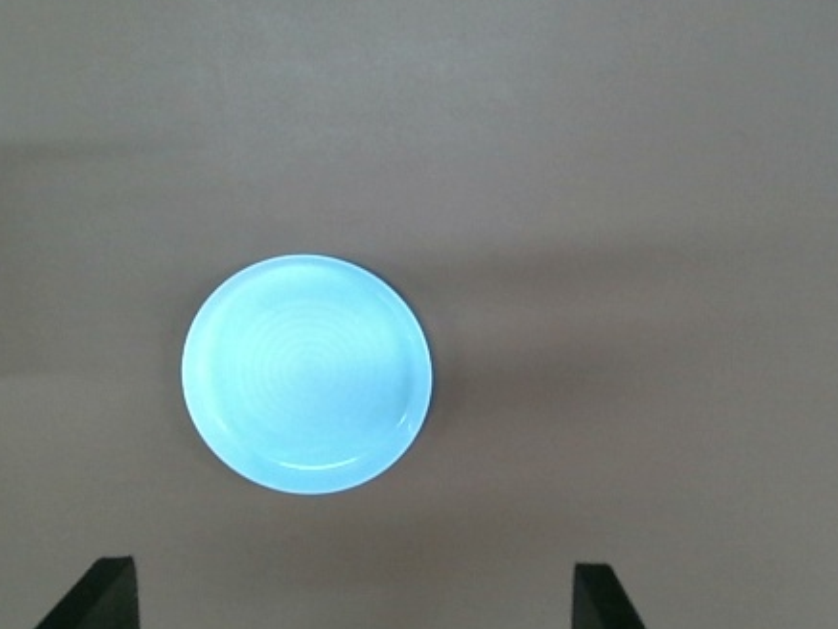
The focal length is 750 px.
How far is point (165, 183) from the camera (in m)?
0.538
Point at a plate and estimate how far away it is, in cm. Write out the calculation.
Location: (305, 361)
Edges: (183, 374), (430, 374)
Apparent span = 430 - 183 = 247 px
Actual span ≈ 18.5 cm
Distance from the camera = focal length · actual span / apparent span = 750 · 18.5 / 247 = 56.2 cm
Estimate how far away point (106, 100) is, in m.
0.526
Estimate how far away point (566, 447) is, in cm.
58.0
